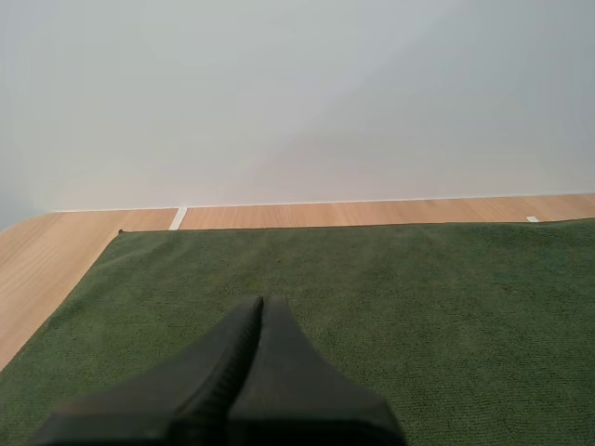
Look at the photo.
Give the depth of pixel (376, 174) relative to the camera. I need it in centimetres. I'd estimate 47.9 cm.
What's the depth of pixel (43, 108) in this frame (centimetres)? 41.9 cm or so.
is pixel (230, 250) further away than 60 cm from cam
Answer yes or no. no
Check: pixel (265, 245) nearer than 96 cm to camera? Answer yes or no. yes
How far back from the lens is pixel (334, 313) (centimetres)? 30.6 cm from the camera.
